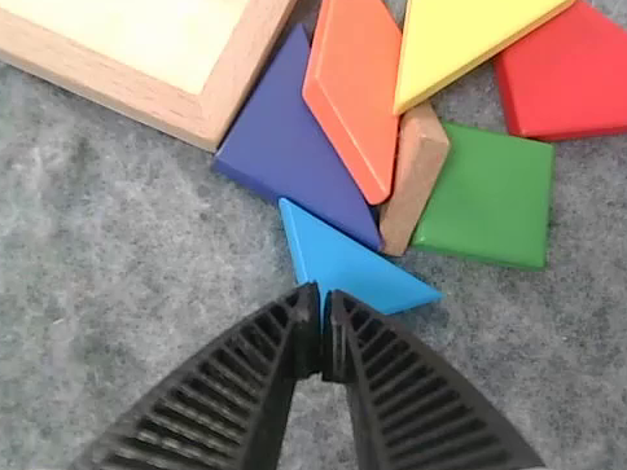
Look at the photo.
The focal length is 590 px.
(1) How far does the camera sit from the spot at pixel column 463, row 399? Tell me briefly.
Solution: The spot at pixel column 463, row 399 has a depth from the camera of 9.0 centimeters.
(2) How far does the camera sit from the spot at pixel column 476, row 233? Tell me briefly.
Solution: The spot at pixel column 476, row 233 has a depth from the camera of 15.5 centimeters.
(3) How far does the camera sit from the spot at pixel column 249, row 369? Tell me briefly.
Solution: The spot at pixel column 249, row 369 has a depth from the camera of 10.3 centimeters.
